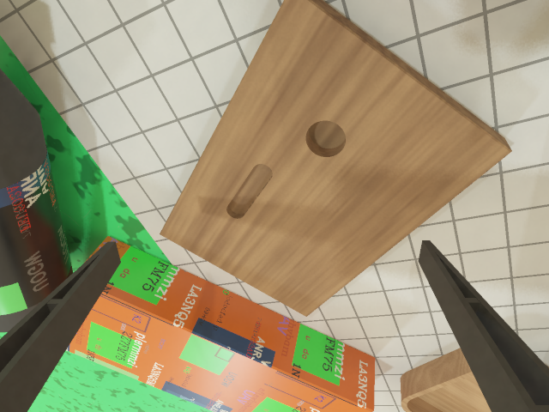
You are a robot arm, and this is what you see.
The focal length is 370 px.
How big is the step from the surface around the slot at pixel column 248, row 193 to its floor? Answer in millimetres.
Approx. 3 mm.
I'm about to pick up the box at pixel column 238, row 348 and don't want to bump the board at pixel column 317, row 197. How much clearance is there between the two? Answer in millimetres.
Approx. 19 mm.
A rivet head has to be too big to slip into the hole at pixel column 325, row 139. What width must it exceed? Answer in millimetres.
Approx. 14 mm.
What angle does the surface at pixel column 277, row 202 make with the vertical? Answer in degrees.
Approx. 90 degrees.
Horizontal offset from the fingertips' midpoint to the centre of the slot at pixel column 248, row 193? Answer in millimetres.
Approx. 16 mm.
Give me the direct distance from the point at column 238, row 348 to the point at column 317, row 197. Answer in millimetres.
Approx. 94 mm.
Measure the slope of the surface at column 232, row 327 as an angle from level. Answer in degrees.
Approx. 90 degrees.
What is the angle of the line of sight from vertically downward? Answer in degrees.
Approx. 40 degrees.
